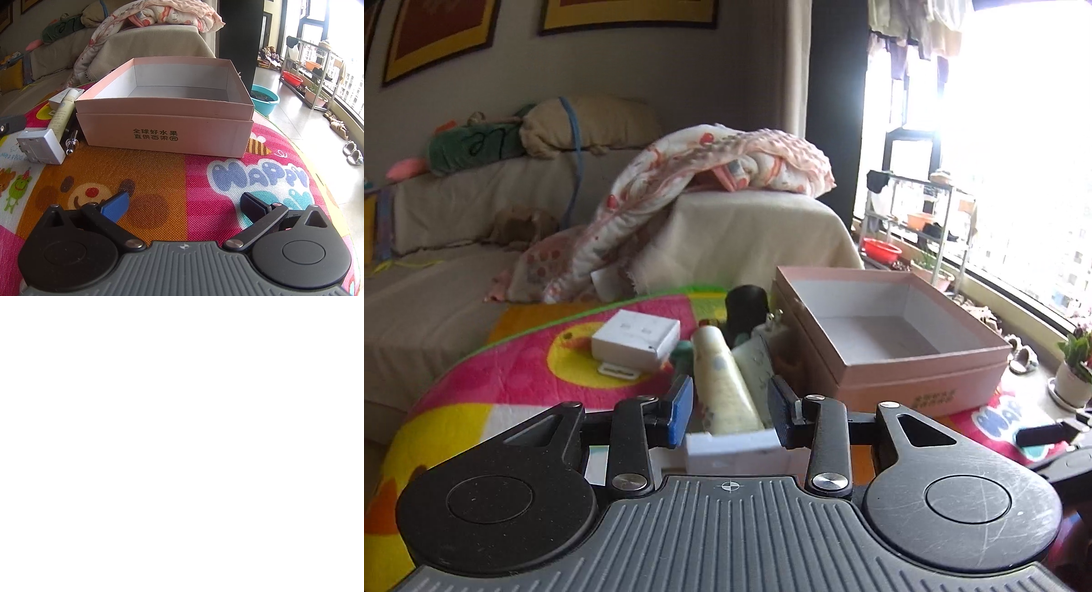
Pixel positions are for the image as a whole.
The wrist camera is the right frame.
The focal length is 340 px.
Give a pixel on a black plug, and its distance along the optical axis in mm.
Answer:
(746, 310), 355 mm

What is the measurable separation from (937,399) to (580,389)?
0.994ft

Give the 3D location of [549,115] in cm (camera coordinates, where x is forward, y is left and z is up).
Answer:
(82.6, 55.2, 57.0)

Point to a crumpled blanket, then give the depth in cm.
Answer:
[719,159], 45.8 cm

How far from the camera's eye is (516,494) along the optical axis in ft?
0.160

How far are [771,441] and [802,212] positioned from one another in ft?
1.231

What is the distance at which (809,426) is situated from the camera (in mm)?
97

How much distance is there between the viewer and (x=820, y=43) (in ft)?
2.697

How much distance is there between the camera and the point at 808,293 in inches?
15.71

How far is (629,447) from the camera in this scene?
0.072 meters

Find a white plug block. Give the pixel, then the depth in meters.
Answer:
[732, 451], 0.168 meters

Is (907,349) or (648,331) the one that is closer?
(648,331)

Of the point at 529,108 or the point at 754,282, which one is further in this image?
the point at 529,108

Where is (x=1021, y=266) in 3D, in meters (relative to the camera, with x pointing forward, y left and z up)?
(1.651, -1.956, 0.235)

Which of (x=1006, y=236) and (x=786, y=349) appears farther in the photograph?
(x=1006, y=236)

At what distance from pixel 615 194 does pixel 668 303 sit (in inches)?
8.17

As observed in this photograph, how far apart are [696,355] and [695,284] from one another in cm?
23.1

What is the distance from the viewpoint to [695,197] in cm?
46.8

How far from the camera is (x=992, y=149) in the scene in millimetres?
1715

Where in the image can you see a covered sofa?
(751, 236)

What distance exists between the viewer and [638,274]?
42.7 cm

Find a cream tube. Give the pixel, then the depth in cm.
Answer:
[724,392], 23.5 cm

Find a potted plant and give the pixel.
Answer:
[1076,364]
